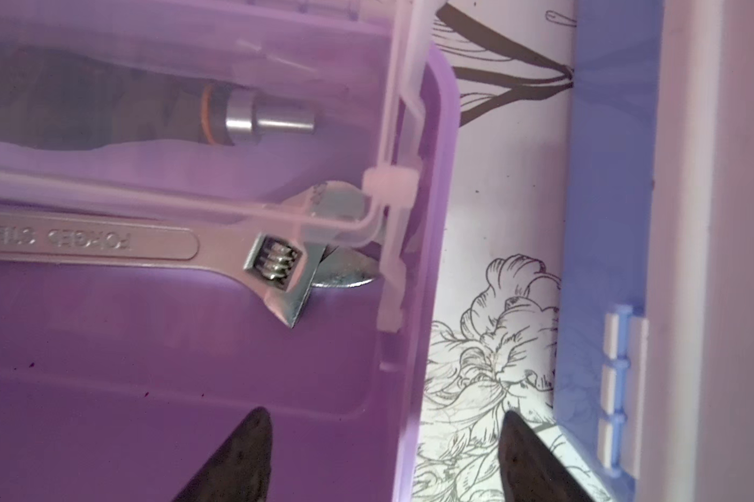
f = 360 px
After a 60 millimetres push forward along its pointing axis, is the end effector still shy of the wrench located at [84, 239]?
yes
Is the wrench located at [84, 239] on the left or right of the gripper as seen in the photo? Tell me briefly.
Going by the photo, left.
In the tool frame, where vertically is the wrench located at [84, 239] compared with the gripper's line of pointing, in millimeters? Tell me briefly.
The wrench located at [84, 239] is 6 millimetres up.
